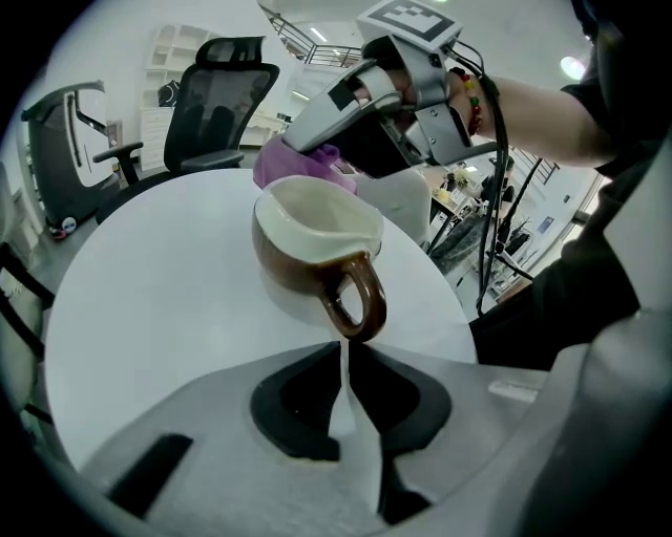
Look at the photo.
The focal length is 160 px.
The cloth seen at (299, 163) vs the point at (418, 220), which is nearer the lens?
cloth seen at (299, 163)
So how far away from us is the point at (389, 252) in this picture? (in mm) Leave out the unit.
250
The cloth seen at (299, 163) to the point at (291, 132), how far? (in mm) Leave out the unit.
29
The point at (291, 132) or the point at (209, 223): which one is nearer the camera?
point at (291, 132)
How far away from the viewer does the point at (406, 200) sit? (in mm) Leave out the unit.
659
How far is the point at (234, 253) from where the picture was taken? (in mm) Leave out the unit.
133
